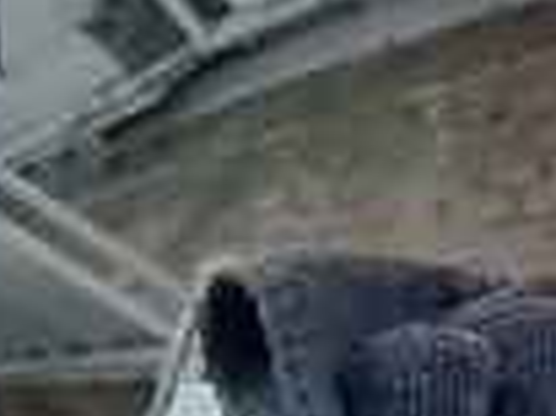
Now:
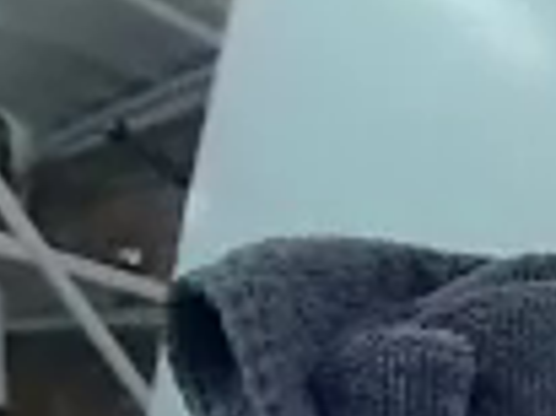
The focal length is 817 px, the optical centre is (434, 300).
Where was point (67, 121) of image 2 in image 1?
[10, 359]
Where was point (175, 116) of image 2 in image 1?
[119, 382]
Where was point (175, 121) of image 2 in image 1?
[119, 386]
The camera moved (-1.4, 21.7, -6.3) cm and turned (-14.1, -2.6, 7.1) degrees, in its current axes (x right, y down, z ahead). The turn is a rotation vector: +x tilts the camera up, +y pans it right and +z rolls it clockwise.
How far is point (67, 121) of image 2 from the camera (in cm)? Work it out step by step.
Same point in image 1: (10, 359)
Lens distortion: too large to triangulate
Depth by eye: about 165.3 cm
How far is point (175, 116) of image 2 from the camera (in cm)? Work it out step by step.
Same point in image 1: (119, 382)
Lens distortion: too large to triangulate
Depth by eye: about 151.0 cm
